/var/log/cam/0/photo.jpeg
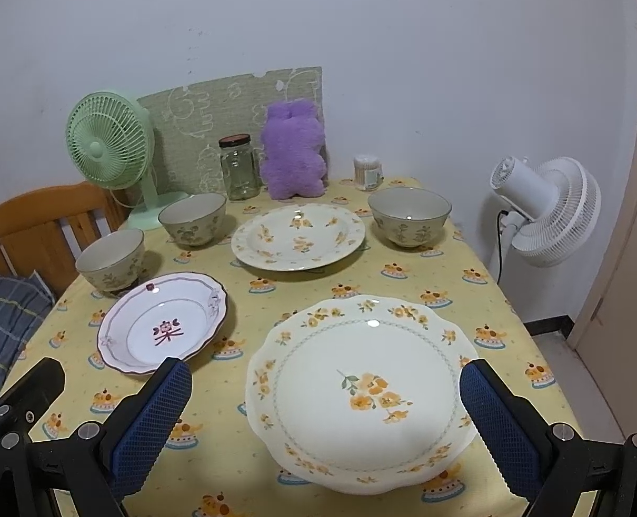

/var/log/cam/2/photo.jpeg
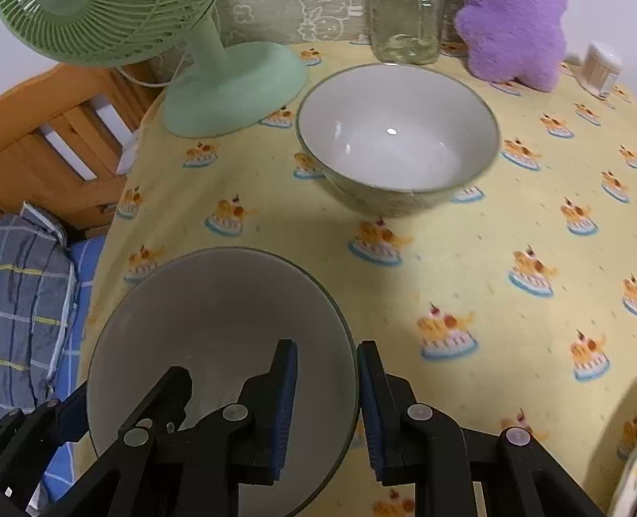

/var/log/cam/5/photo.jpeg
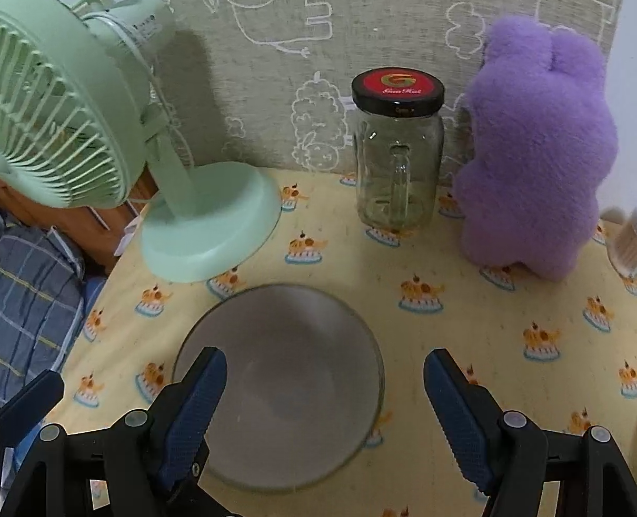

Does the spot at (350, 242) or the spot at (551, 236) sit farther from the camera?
the spot at (350, 242)
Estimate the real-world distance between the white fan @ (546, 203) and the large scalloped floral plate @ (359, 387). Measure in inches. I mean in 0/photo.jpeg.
around 24.7 in
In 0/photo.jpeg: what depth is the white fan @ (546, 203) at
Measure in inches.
around 23.7 in
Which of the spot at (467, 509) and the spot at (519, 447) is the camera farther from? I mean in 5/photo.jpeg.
the spot at (467, 509)
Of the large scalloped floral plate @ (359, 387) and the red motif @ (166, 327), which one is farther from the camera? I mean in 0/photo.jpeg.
the red motif
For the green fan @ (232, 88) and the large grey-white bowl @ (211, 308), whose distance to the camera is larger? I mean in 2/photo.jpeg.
the green fan
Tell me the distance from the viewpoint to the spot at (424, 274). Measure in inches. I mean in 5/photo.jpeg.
around 10.8 in
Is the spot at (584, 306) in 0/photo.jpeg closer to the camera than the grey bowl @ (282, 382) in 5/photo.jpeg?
no
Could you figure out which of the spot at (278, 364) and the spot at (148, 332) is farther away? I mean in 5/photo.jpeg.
the spot at (148, 332)
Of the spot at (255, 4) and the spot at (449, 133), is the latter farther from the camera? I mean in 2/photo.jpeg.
no
